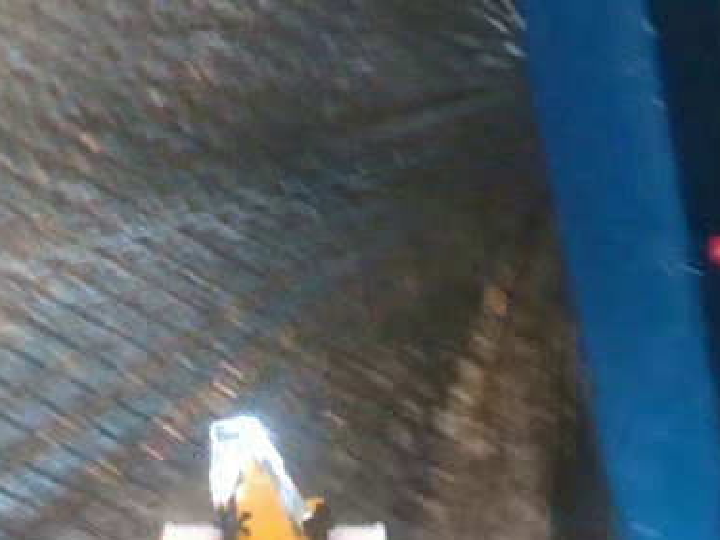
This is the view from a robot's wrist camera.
A string stretched from the point at (x=533, y=481) to the point at (x=330, y=77) would measure 14.4 centimeters.
A string stretched from the point at (x=253, y=100) to the point at (x=234, y=269) would measure 5.2 centimeters.
A string stretched from the point at (x=506, y=370) to the point at (x=274, y=311) would measure 8.0 centimeters.
From where the picture was taken, the point at (x=533, y=481) is about 37.9 centimeters away.
Weighing the point at (x=60, y=382) against the point at (x=506, y=370) for camera distance, the nearer is the point at (x=60, y=382).
Seen from the camera, the point at (x=274, y=311) lies at a depth of 35.3 centimeters.
Relative to the camera, the point at (x=234, y=269) sits at a depth of 34.9 centimeters.
The photo places the point at (x=253, y=100) at a depth of 35.5 centimeters.
